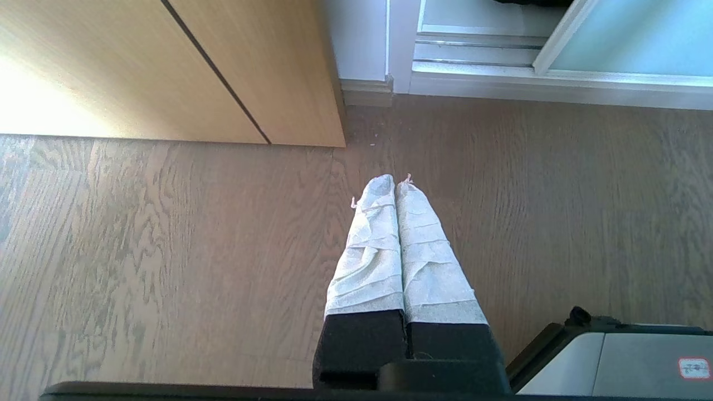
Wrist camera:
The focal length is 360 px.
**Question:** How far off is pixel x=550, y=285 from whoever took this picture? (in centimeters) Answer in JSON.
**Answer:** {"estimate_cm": 67.5}

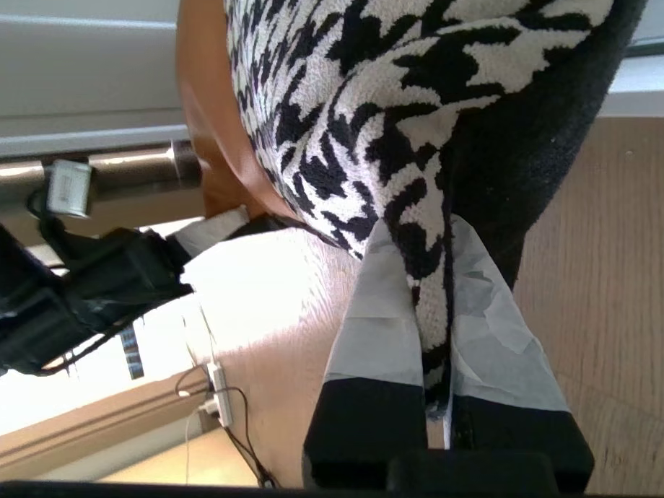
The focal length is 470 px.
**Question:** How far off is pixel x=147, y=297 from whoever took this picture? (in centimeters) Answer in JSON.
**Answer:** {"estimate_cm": 40.5}

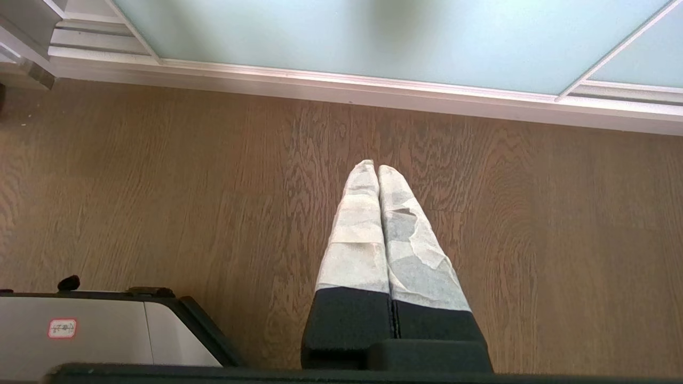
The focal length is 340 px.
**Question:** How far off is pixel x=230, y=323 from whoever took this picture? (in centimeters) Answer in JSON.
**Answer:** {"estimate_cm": 66.0}

